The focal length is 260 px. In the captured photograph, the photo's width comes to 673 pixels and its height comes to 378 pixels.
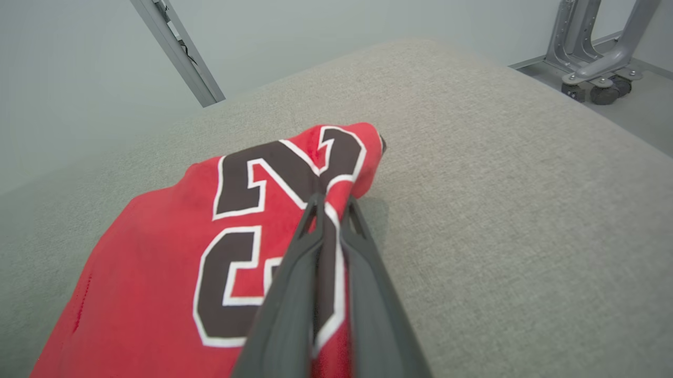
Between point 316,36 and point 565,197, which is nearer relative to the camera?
point 565,197

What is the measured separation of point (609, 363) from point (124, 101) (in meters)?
0.847

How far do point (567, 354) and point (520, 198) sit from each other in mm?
87

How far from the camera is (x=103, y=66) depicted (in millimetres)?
552

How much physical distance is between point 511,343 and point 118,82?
0.804 metres

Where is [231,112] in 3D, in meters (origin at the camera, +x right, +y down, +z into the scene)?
(-0.135, -0.097, 0.337)

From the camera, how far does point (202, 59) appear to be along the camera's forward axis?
59.9cm

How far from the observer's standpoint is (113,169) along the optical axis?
30.8 centimetres

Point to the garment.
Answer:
(158,262)

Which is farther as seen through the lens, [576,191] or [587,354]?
[576,191]

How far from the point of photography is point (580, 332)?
108 millimetres

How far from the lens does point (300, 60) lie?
2.124 ft

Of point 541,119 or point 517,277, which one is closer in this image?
point 517,277

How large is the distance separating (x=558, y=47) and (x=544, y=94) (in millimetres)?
745

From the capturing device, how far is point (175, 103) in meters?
0.641

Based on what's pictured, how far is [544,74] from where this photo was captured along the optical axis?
0.754 m

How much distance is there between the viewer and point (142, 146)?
337 mm

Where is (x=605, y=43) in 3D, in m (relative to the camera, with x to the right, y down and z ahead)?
(0.764, -0.403, 0.682)
